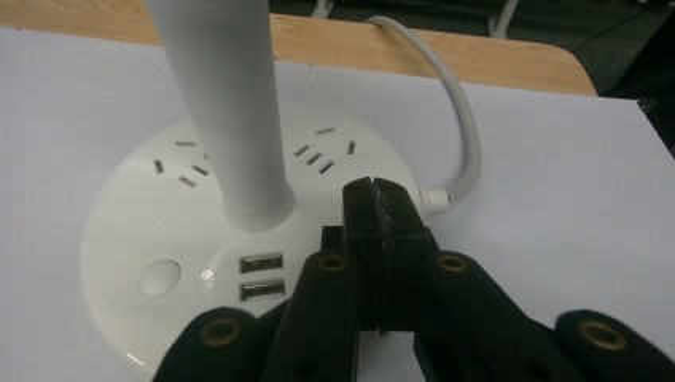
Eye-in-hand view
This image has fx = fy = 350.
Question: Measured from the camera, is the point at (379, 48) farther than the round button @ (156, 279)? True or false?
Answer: True

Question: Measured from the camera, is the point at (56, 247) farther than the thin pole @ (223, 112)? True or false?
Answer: True

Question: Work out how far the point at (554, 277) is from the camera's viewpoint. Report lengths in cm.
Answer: That's 14.3 cm.

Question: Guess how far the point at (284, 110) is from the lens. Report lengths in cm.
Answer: Depth: 15.5 cm.

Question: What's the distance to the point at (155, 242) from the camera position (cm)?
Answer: 11.2 cm from the camera.

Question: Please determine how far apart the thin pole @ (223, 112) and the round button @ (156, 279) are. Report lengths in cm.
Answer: Around 6.0 cm, point to point.

